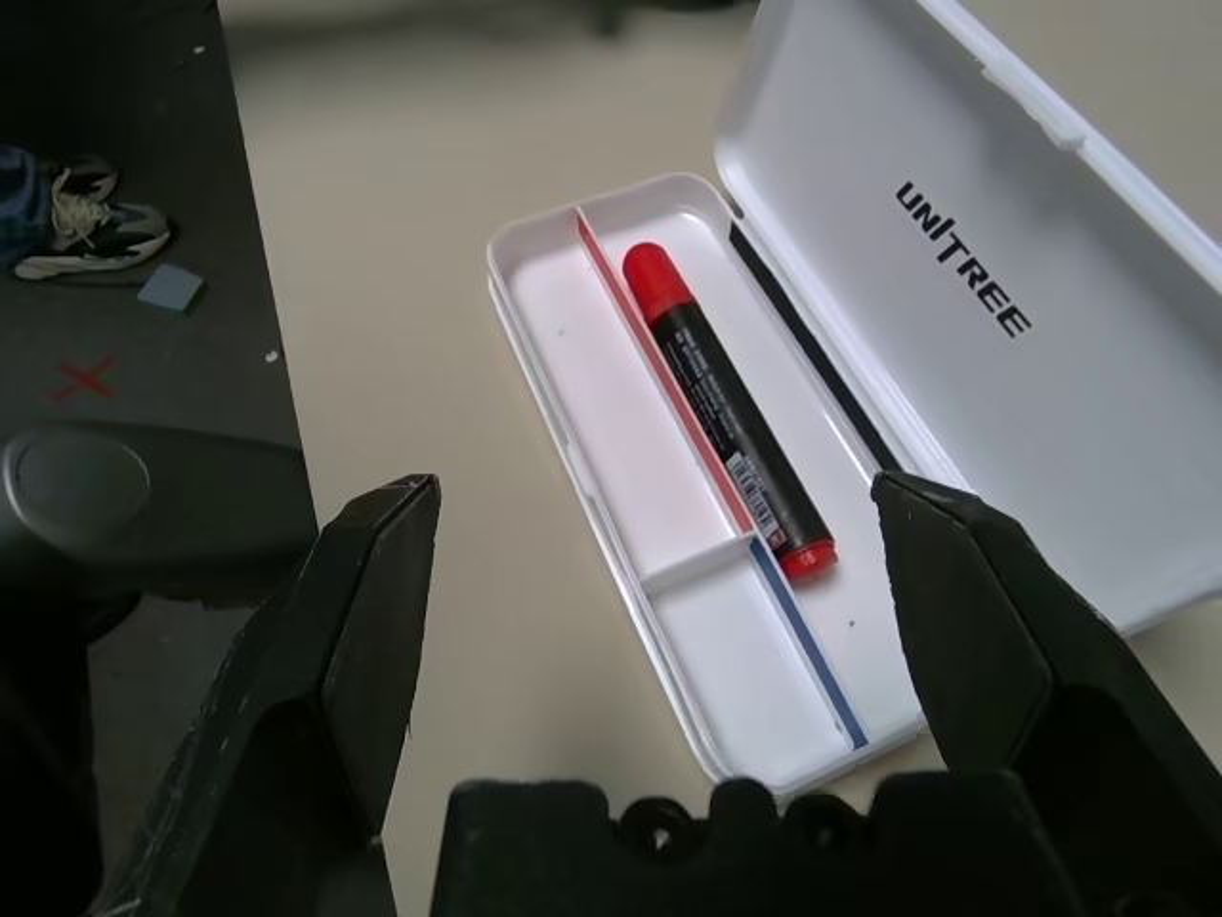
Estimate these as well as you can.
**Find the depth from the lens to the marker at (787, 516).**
20.2cm

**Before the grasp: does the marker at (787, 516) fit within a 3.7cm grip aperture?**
Yes

